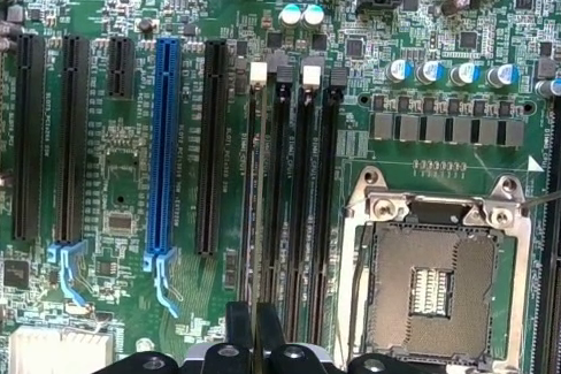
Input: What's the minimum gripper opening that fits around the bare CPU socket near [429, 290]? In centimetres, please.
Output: 4.9
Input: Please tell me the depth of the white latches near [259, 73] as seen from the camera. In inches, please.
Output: 7.0
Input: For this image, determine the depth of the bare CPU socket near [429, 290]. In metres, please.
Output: 0.190
